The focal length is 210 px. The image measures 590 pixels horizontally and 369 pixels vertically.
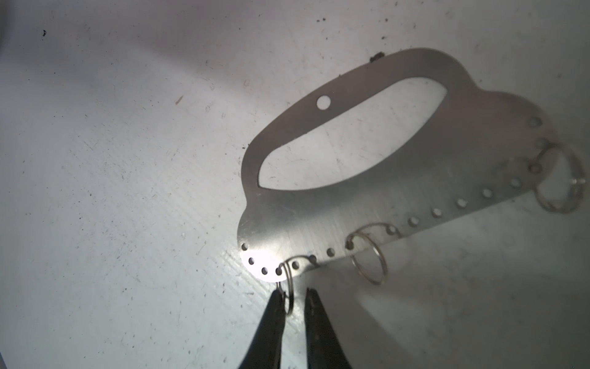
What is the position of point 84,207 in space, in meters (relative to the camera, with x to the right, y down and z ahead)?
(-0.180, 0.021, 0.178)

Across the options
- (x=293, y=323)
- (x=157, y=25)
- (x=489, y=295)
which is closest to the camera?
(x=489, y=295)

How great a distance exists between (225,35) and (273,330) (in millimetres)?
166

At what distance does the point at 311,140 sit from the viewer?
116 mm

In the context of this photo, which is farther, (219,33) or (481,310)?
(219,33)

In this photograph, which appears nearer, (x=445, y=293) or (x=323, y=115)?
(x=445, y=293)

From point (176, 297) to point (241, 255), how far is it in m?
0.056

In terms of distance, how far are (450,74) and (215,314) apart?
174 mm

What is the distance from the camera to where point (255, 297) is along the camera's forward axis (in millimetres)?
118

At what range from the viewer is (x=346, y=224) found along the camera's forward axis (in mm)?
106

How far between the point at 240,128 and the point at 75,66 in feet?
0.687

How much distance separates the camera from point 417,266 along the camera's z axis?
3.70 inches

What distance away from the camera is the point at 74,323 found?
0.167 meters

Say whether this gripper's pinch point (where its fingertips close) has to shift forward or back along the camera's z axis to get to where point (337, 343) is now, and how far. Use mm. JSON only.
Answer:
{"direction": "back", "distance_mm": 30}

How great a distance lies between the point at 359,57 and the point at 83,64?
0.259 m

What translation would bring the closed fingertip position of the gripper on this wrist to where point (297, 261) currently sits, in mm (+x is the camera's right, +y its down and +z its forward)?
(2, -11, 17)

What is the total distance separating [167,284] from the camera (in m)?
0.140

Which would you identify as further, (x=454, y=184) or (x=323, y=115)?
(x=323, y=115)

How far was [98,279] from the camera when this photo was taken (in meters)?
0.163

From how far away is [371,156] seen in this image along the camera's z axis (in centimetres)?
10.5

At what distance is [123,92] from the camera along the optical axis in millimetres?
176

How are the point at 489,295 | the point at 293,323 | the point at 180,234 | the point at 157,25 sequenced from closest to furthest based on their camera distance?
the point at 489,295 → the point at 293,323 → the point at 180,234 → the point at 157,25

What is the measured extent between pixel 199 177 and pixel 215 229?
0.115 ft

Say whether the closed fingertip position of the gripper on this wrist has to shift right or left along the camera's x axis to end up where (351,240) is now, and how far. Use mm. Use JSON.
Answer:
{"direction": "right", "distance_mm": 28}

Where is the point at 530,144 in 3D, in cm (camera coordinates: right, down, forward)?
(9.7, -1.4, 8.5)

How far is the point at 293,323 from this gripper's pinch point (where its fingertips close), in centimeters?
2.4

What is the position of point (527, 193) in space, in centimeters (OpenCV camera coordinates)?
(9.5, 0.4, 8.4)
